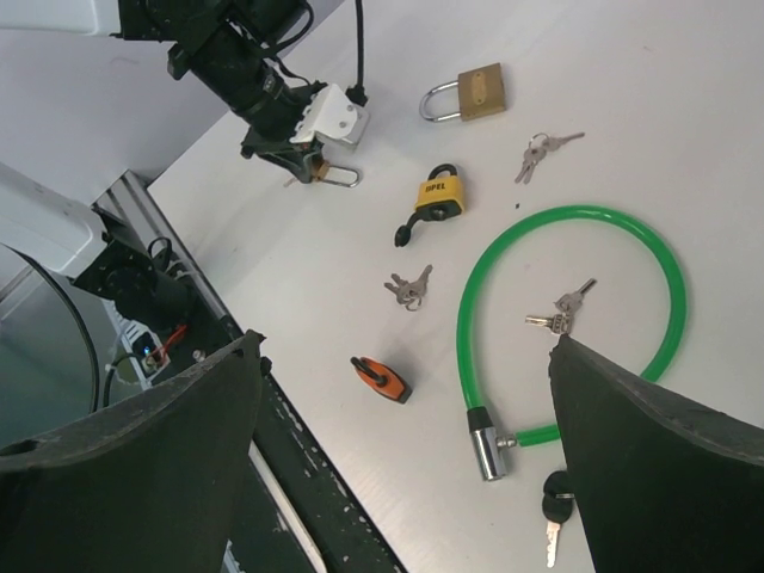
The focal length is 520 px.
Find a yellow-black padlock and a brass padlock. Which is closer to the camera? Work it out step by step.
Yellow-black padlock: at (441, 191), depth ≈ 52.2 cm
Brass padlock: at (480, 82), depth ≈ 58.1 cm
Compare the depths: 52.2 < 58.1
Answer: yellow-black padlock
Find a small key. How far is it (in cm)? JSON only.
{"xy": [554, 142], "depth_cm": 52.9}
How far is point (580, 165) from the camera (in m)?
0.51
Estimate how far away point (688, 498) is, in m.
0.07
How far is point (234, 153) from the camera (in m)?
0.72
